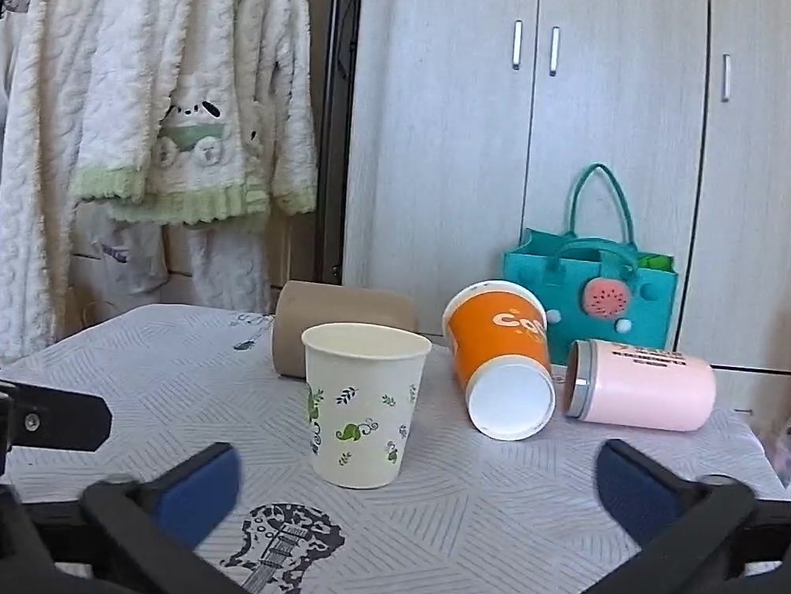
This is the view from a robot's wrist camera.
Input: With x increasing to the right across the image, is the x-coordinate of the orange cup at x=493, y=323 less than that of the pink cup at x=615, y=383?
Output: Yes
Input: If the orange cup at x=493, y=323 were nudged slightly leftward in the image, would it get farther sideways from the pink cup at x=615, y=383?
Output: Yes
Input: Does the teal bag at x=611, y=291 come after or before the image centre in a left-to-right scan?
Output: After
